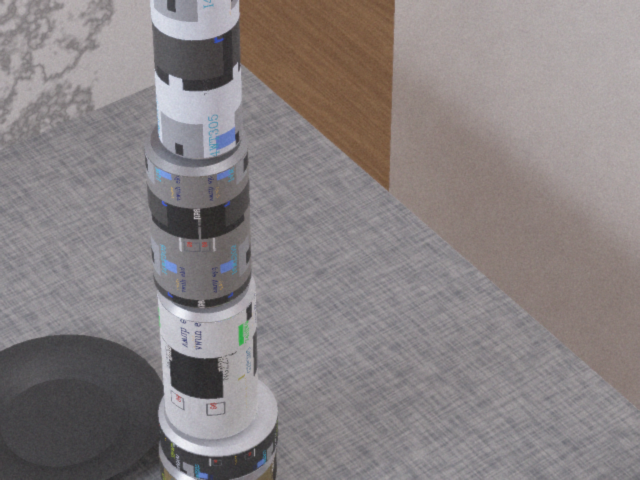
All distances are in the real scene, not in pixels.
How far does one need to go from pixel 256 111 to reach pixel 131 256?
0.704 ft

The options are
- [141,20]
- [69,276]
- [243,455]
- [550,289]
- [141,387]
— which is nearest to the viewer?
[243,455]

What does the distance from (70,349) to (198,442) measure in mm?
192

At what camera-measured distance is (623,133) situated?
1.827 metres

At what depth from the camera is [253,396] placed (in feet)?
4.809

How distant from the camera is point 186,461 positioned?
147.9cm

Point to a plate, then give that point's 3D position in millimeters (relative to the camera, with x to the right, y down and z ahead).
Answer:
(75, 408), at (-184, 127, 1585)

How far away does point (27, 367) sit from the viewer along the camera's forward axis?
1.608 metres

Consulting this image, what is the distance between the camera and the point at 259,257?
67.62 inches

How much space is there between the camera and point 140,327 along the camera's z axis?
165.6 centimetres

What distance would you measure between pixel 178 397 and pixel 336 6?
1980 mm

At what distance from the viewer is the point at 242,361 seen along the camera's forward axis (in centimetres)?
142.9

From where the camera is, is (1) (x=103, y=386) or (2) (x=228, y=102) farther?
(1) (x=103, y=386)

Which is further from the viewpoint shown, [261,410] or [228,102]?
[261,410]

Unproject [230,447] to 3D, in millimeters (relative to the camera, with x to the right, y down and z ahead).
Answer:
(-62, 145, 1468)

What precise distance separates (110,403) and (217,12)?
442 millimetres

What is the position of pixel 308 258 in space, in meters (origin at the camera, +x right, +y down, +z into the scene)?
(-0.009, 0.015, 1.717)

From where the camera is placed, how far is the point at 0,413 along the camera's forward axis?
1.580 metres
